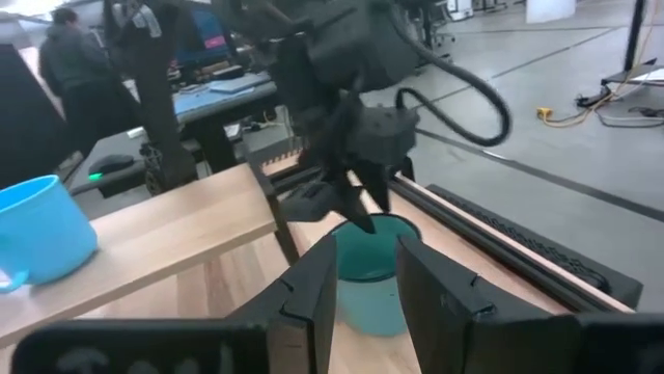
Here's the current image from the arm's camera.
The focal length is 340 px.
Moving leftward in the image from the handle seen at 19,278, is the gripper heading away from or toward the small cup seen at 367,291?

away from

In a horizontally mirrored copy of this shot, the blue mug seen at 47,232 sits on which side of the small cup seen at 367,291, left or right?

right

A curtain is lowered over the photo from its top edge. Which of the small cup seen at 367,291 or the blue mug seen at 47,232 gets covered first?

the blue mug

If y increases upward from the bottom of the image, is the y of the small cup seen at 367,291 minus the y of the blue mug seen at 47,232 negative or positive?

negative

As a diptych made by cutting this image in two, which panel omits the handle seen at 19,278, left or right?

right

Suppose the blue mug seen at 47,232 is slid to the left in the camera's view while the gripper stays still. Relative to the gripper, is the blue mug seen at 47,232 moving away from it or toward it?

away from it

